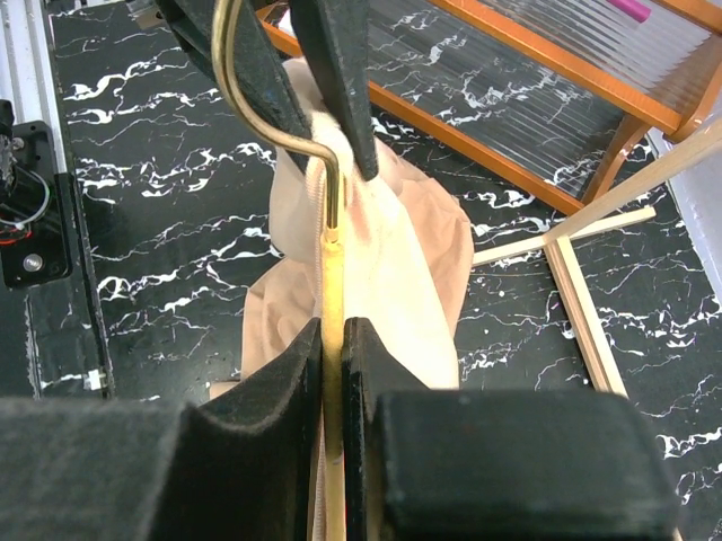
Q1. Identify the one closer to the camera: the surface at [598, 327] or the surface at [686, 193].
A1. surface at [598, 327]

Q2. How far away from the viewer does the surface at [598, 118] sit, in meters?
A2. 0.57

Q3. Who's farther from the camera here, the surface at [586, 306] or the surface at [164, 43]?
A3. surface at [164, 43]

Q4. How much distance separates the camera from the surface at [203, 256], in meters?
A4. 0.51

